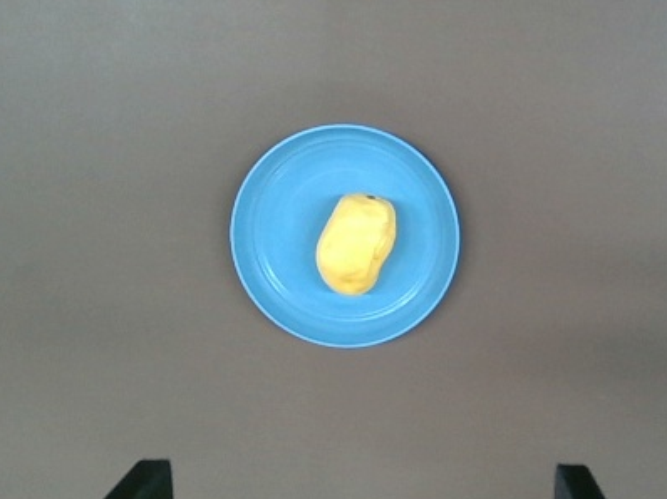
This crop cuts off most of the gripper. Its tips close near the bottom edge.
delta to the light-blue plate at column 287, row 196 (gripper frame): Left 9.6 cm / up 5.2 cm / forward 41.8 cm.
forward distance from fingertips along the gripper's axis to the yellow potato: 37.8 cm.
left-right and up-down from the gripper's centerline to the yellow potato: Left 3.4 cm / up 1.5 cm.
